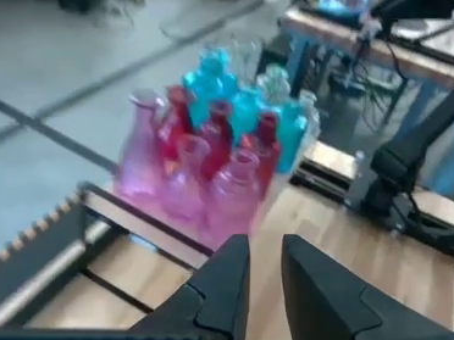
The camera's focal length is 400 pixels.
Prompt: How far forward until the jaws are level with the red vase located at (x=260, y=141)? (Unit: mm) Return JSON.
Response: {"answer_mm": 390}

